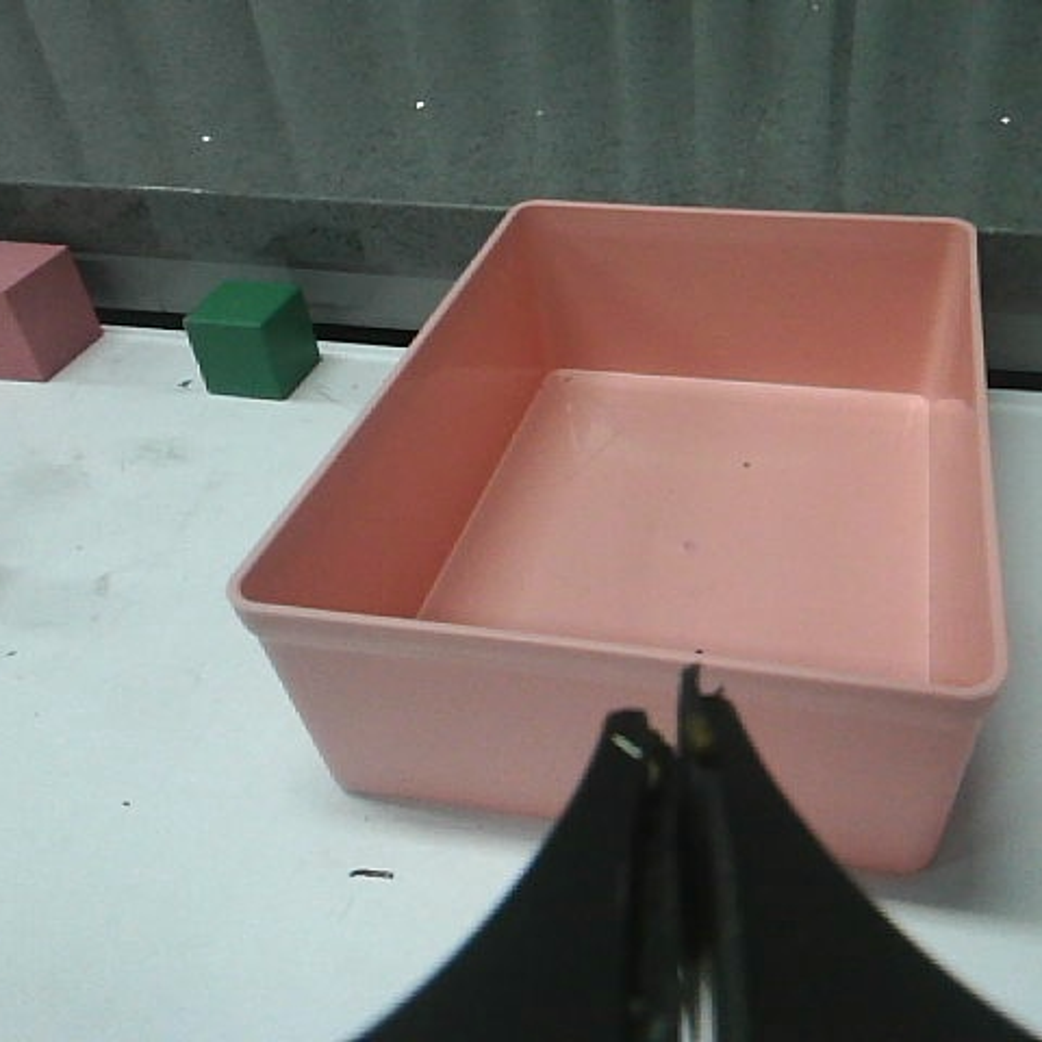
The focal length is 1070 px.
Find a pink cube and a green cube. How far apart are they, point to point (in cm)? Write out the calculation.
Pink cube: pixel (31, 315), depth ≈ 62.8 cm
Green cube: pixel (252, 335), depth ≈ 59.4 cm
Gap in the image plane ≈ 14.2 cm
Depth gap = 62.8 - 59.4 = 3.4 cm
Total distance = sqrt(gap in the image plane^2 + depth gap^2) = sqrt(14.2^2 + 3.4^2) = 14.6 cm
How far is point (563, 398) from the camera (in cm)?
60.4
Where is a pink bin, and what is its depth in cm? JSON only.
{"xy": [671, 439], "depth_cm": 56.8}
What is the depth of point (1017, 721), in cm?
41.7
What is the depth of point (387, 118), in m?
0.711
